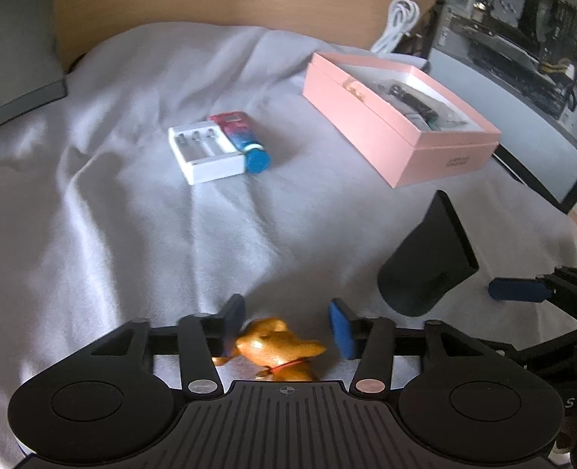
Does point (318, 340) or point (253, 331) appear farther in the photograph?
point (318, 340)

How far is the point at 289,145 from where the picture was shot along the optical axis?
0.920ft

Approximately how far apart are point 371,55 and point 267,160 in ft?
1.083

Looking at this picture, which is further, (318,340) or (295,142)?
(295,142)

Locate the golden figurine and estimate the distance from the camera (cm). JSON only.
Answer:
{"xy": [278, 349], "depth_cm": 12.7}

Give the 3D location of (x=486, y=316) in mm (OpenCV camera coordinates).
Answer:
(160, 65, 182)

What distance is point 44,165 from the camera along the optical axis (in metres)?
0.202

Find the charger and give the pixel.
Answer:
[204, 154]

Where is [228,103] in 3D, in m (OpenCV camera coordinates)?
(-0.074, -0.163, 0.324)

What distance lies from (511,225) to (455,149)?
117 mm

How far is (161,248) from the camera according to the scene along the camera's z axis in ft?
0.599

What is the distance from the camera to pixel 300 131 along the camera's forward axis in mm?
301

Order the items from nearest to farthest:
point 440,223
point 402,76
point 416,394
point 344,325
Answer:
point 416,394 < point 344,325 < point 440,223 < point 402,76

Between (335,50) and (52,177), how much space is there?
39.1 centimetres

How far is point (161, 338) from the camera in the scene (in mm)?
82

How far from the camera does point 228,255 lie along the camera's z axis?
18.9 cm

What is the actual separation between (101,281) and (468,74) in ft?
1.749

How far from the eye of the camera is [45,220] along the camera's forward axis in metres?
0.172

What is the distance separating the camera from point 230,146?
24.0 centimetres
